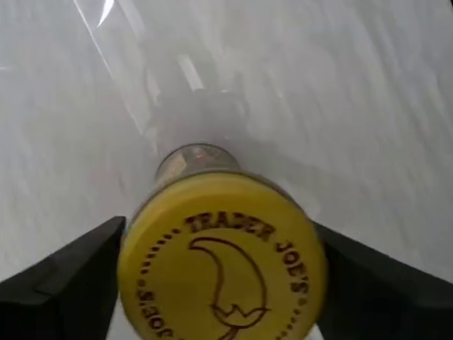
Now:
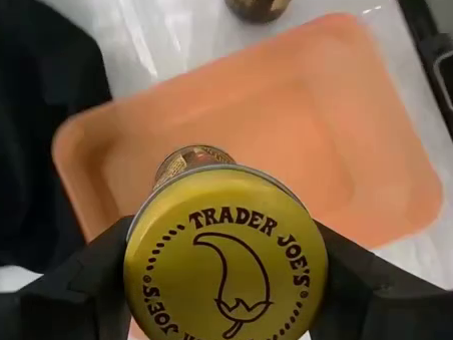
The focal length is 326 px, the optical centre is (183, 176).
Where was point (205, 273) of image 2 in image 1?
moved
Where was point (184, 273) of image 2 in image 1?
moved
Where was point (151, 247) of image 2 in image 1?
moved
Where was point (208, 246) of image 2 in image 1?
moved
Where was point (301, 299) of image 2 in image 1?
on the gripper
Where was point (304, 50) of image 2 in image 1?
out of view
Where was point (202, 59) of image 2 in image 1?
out of view
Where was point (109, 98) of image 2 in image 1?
out of view
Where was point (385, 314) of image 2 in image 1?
on the gripper
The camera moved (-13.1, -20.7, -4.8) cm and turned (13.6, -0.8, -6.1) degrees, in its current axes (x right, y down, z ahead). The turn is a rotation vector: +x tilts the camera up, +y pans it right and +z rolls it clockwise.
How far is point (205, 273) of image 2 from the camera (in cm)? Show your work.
Match in image 1: it moved, so can't triangulate
Estimated depth ≈ 7.1 cm
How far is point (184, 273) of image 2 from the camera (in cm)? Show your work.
Match in image 1: it moved, so can't triangulate
Estimated depth ≈ 7.1 cm
